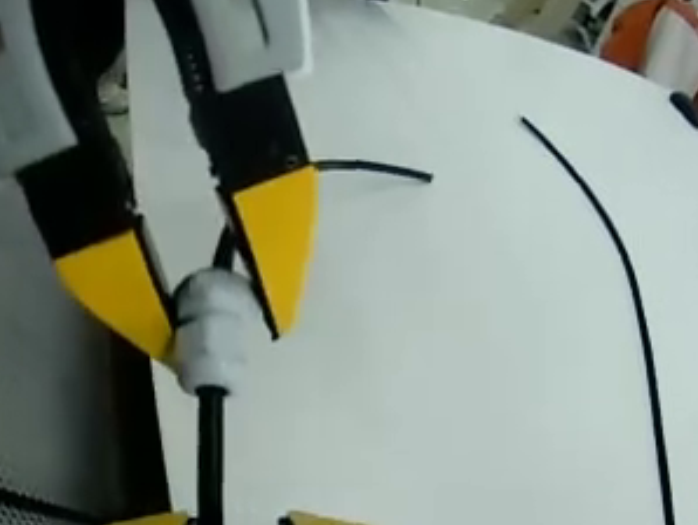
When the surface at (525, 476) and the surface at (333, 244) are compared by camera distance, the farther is the surface at (333, 244).
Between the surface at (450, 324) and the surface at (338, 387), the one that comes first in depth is the surface at (338, 387).
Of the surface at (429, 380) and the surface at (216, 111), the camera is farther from the surface at (429, 380).
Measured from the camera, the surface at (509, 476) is 0.24 metres away.
